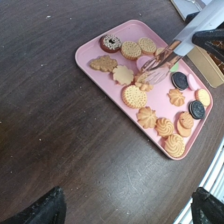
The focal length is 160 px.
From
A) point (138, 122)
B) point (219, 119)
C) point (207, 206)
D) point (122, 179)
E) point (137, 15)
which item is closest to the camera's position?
point (207, 206)

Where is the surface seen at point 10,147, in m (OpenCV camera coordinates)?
(-0.172, 0.057, 0.223)

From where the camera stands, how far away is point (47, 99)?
0.26m

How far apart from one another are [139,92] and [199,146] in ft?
0.63

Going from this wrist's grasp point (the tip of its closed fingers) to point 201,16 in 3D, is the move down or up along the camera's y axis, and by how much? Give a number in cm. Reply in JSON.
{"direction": "up", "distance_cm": 17.1}

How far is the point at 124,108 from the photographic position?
28.6 cm

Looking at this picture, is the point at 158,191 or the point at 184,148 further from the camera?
the point at 184,148

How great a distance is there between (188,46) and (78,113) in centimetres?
20.2

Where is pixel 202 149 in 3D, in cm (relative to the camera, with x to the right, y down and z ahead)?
(21.1, 8.7, 31.9)

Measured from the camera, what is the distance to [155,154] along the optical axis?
28.5cm

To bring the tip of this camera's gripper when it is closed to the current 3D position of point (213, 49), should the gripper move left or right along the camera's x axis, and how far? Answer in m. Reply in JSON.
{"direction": "right", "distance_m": 0.110}

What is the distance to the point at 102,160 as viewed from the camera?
25.8 centimetres

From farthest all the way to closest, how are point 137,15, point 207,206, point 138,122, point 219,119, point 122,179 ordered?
1. point 137,15
2. point 219,119
3. point 138,122
4. point 122,179
5. point 207,206

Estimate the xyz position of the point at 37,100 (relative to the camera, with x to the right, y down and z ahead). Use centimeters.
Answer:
(-13.1, -2.0, 25.7)

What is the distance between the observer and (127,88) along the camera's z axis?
29.2 centimetres

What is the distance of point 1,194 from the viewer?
196 millimetres

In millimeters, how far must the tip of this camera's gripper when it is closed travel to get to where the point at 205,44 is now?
177

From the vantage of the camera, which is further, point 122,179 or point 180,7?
point 180,7

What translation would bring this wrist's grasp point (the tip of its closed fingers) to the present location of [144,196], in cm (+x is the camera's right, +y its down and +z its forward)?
(4.7, 10.0, 16.6)

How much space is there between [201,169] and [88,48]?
0.37 m

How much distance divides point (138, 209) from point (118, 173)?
8.1 centimetres

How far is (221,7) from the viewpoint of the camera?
0.406 feet

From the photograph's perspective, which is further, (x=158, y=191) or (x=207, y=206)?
(x=158, y=191)

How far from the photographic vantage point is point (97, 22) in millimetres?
341

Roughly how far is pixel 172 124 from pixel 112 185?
0.17 m

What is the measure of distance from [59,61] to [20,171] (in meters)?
0.21

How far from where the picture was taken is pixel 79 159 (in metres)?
0.25
